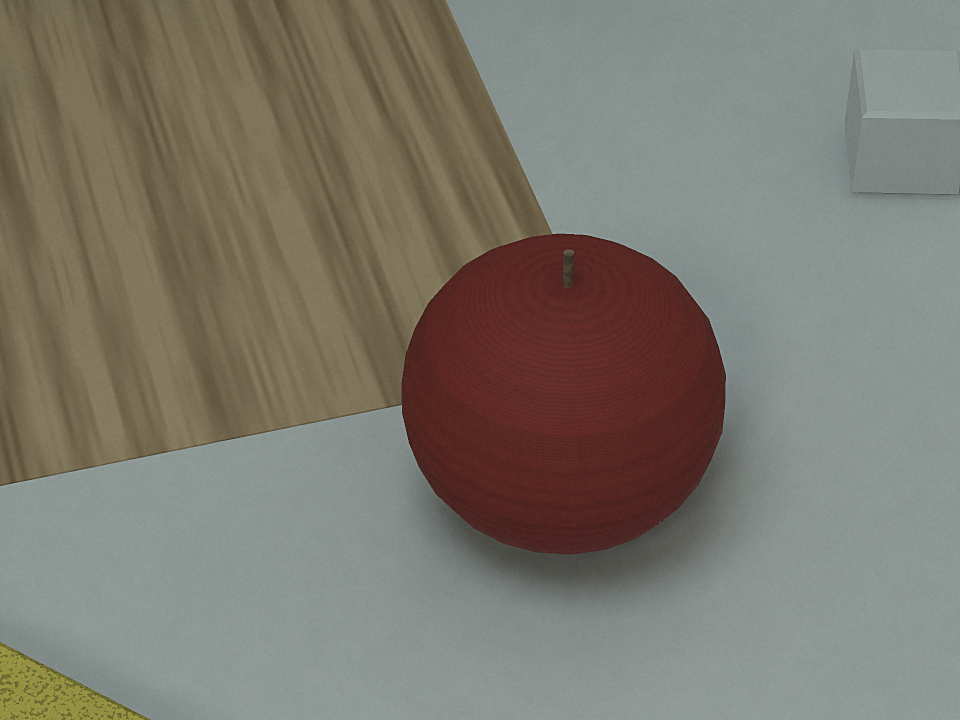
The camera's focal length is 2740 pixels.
the point at column 650, row 405 distance to camera:
0.643 m
closer to viewer the point at column 928, row 54 vs the point at column 422, row 385:
the point at column 422, row 385
the point at column 674, row 433 vs the point at column 463, row 68 farther:
the point at column 463, row 68
sensor-to-point at column 578, row 431 distance:
0.639 m
